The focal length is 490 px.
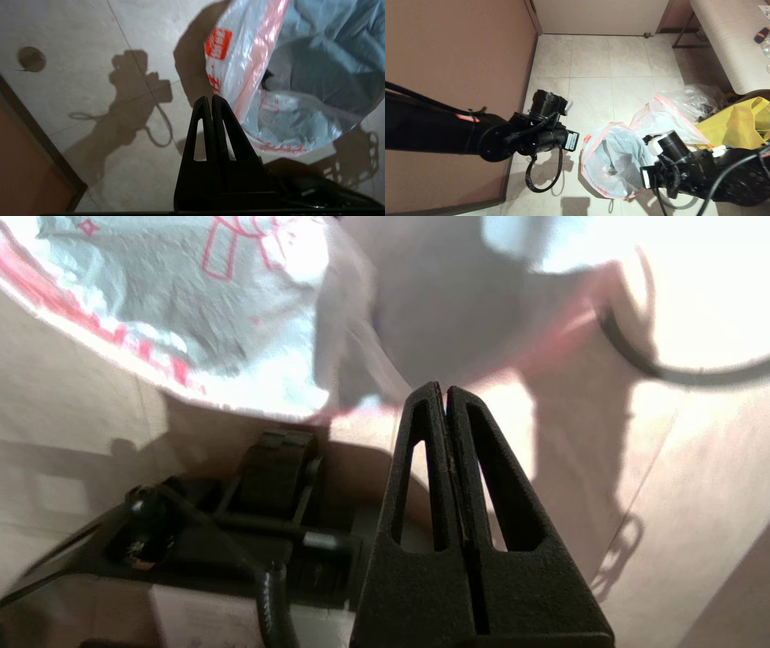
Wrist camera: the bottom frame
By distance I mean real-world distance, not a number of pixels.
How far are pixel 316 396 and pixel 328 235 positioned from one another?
0.325ft

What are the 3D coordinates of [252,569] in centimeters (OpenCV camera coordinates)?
(-9.9, 10.3, 37.3)

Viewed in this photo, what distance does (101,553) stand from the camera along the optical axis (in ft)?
1.324

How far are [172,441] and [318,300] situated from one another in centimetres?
45.5

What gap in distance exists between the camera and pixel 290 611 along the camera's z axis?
1.264ft

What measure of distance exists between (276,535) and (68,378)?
0.368 metres

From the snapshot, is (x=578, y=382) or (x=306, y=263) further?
(x=578, y=382)

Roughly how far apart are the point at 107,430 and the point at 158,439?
0.226 feet

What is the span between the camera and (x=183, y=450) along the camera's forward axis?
2.112ft

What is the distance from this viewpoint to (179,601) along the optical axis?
1.293ft

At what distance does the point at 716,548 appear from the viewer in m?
0.621

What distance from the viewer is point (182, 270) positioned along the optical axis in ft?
0.780

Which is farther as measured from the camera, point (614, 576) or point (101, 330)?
point (614, 576)

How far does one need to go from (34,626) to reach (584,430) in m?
0.573

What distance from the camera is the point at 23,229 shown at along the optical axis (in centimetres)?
20.0

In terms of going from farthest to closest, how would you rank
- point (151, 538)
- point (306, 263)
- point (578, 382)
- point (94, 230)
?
1. point (578, 382)
2. point (151, 538)
3. point (306, 263)
4. point (94, 230)

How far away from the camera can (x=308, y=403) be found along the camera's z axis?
253mm

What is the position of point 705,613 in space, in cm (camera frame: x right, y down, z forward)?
(46.9, 26.6, 69.4)

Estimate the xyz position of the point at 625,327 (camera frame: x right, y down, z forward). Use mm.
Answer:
(239, -105, 471)

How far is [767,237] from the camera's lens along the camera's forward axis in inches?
16.00

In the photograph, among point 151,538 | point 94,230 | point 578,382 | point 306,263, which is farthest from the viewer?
point 578,382

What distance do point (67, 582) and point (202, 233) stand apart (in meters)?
0.312

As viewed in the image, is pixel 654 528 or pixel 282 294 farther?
pixel 654 528
